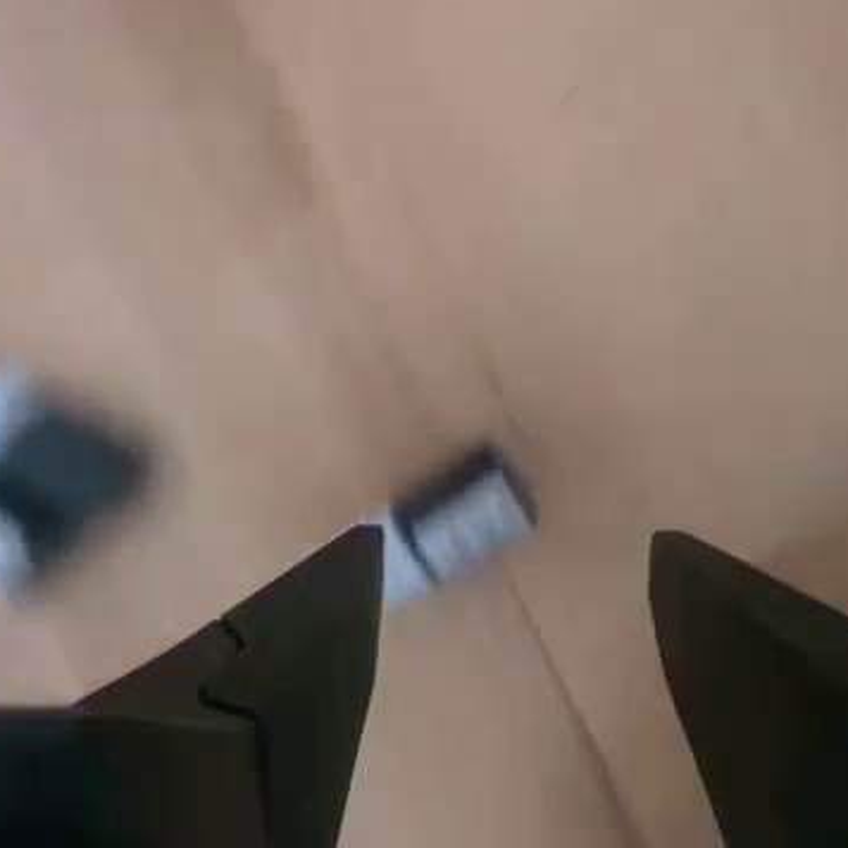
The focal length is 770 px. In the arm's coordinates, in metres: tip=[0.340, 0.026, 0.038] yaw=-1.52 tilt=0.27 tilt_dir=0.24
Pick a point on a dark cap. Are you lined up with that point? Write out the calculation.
Dark cap: pixel (458, 515)
Where the gripper would land: (524, 503)
Offset right in the image ≈ -0.012 m
Offset up in the image ≈ -0.001 m
Image right, in the arm's axes = (cos(yaw), sin(yaw)) = (cos(-1.52), sin(-1.52)) = (0.051, -0.999)
Image up, in the arm's axes = (-sin(yaw), cos(yaw)) = (0.999, 0.051)
Move = offset right * image right + offset up * image up = -0.012 * (0.051, -0.999) + (-0.001) * (0.999, 0.051) = (-0.002, 0.012) m
Goal = tip + move = (0.340, 0.026) + (-0.002, 0.012) = (0.338, 0.038) m
Length of the move = sqrt((-0.002)^2 + 0.012^2) = 0.012 m
Lined up (within 0.02 m)? 0.012 < 0.02, so yes
